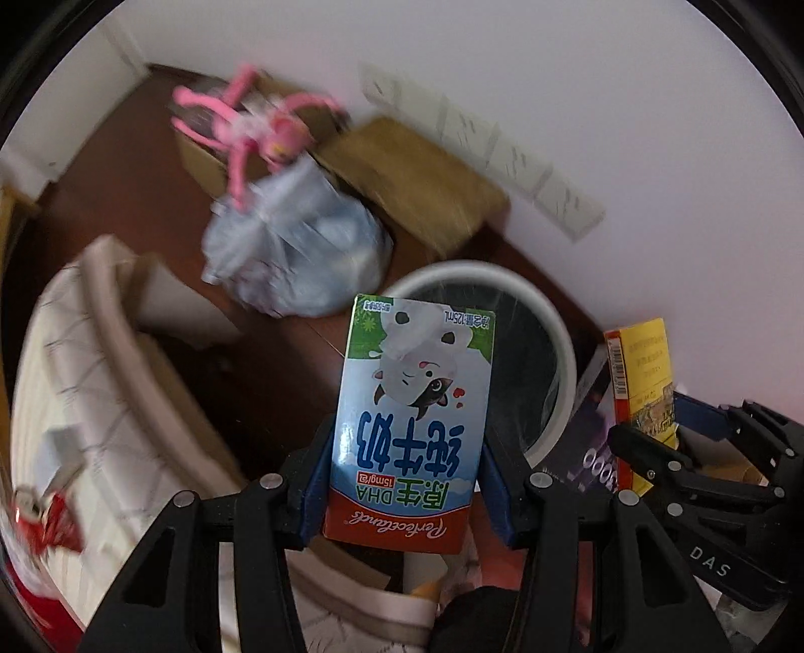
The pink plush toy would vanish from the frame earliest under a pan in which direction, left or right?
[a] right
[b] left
[a]
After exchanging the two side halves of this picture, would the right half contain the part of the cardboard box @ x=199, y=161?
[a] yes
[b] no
[a]
